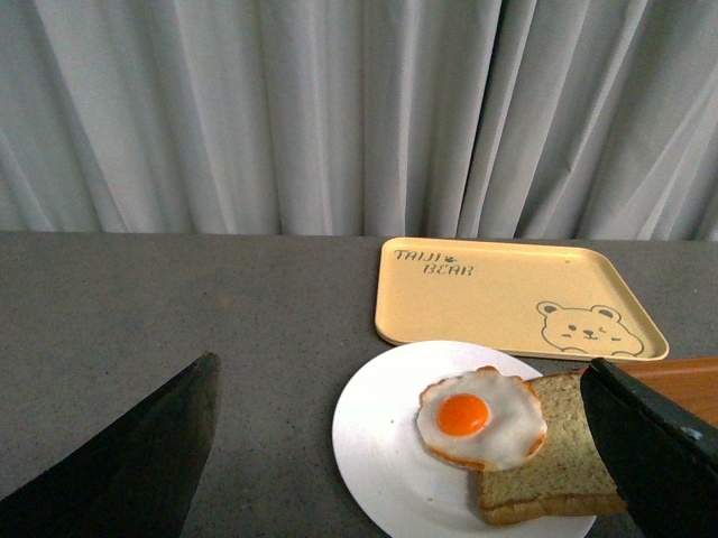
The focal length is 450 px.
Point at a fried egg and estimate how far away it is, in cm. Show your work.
Pixel: (479, 420)
Endpoints: (423, 440), (540, 404)
Size in the image = √((540 - 423)² + (440 - 404)²) = 122 px
Real size ≈ 9.4 cm
Distance from the camera = focal length × real size / size in the image = 450 × 9.4 / 122 = 34.7 cm
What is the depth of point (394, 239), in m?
0.65
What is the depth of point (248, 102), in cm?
59.7
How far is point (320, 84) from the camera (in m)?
0.56
